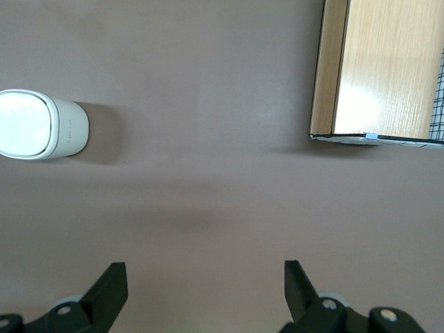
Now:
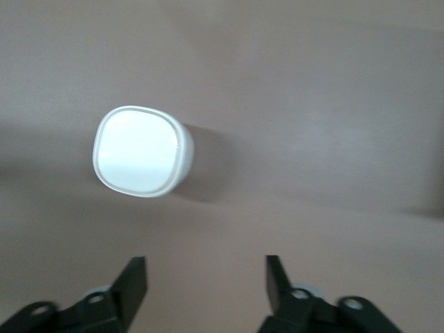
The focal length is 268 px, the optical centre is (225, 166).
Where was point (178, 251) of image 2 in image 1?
[90, 207]
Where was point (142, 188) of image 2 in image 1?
[29, 153]
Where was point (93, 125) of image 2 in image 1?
hidden
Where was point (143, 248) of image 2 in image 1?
[62, 207]
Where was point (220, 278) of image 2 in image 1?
[126, 225]
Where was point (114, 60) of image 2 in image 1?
[11, 55]
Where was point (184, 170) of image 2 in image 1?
[70, 137]
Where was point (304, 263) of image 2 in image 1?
[191, 205]
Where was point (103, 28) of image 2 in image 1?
out of view
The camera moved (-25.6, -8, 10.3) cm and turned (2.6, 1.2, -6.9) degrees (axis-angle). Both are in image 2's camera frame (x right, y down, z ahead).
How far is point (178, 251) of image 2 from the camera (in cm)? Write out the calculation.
Match in image 1: (90, 207)
Lens distortion: small
Without the rotation = (90, 207) rotated by (-2.6, -1.2, 6.9) degrees = (77, 203)
Parallax in x = 77 - 178 = -101 px
Pixels from centre = 77 - 225 = -148 px
Depth = (focal length · move right - pixels from centre · move ahead) / parallax = (268 · (-25.6) - (-148) · 10.3) / (-101) = (-6860.8 - (-1524.4)) / (-101) = -5336.4 / (-101) = 52.8 cm
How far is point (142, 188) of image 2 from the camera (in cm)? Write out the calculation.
Match in image 1: (29, 153)
Lens distortion: small
Without the rotation = (29, 153) rotated by (-2.6, -1.2, 6.9) degrees = (23, 141)
Parallax in x = 23 - 142 = -119 px
Pixels from centre = 23 - 225 = -202 px
Depth = (focal length · move right - pixels from centre · move ahead) / parallax = (268 · (-25.6) - (-202) · 10.3) / (-119) = (-6860.8 - (-2080.6)) / (-119) = -4780.2 / (-119) = 40.2 cm
